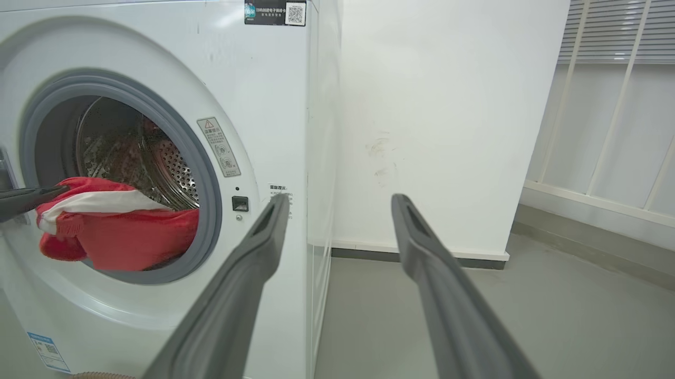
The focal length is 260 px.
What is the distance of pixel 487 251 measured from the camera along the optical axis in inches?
40.13

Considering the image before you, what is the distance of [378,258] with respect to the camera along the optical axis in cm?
107.3

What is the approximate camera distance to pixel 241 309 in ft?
0.228

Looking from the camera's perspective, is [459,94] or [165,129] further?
[459,94]

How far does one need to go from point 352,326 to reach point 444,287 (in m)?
0.800

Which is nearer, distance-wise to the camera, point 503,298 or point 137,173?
point 137,173

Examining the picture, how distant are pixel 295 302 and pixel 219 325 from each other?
373mm

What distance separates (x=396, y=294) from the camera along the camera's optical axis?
897 millimetres

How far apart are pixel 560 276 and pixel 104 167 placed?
155.8 centimetres

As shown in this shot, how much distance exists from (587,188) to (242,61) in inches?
64.96

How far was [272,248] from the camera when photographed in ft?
0.294

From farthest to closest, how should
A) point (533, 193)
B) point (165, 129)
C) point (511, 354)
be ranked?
point (533, 193) → point (165, 129) → point (511, 354)

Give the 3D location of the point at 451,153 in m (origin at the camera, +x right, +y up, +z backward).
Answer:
(0.403, 0.117, -0.913)

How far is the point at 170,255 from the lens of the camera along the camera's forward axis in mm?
406

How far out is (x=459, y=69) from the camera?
0.824 metres

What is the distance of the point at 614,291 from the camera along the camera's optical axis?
0.914 meters

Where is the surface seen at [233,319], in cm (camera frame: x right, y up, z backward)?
(-2.6, -3.4, -6.5)

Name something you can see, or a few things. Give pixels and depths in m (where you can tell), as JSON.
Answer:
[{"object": "QR sticker", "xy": [274, 12]}, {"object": "slatted panel", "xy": [611, 31], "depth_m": 1.058}, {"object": "white wall", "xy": [432, 132], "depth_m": 0.897}]
